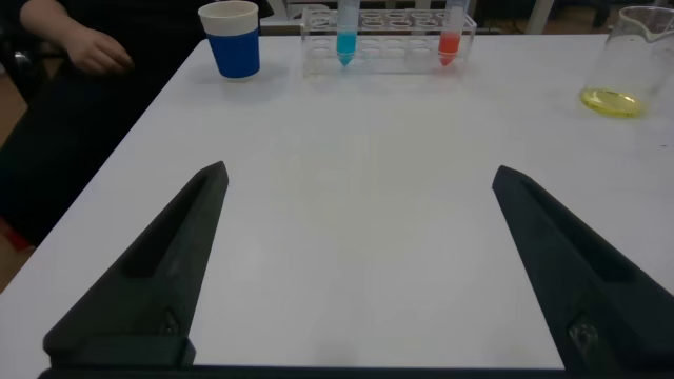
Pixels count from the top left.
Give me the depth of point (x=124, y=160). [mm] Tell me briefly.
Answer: That's 364 mm.
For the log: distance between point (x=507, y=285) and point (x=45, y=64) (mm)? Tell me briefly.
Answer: I'd say 1155 mm.
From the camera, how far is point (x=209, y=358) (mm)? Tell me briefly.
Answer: 219 mm, roughly.
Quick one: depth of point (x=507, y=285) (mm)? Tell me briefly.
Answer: I'd say 256 mm.
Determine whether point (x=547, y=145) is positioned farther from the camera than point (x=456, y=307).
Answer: yes
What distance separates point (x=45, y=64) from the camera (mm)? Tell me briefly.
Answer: The camera is 884 mm from point (x=45, y=64).
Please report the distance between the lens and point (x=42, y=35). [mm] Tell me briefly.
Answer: 733 mm, roughly.
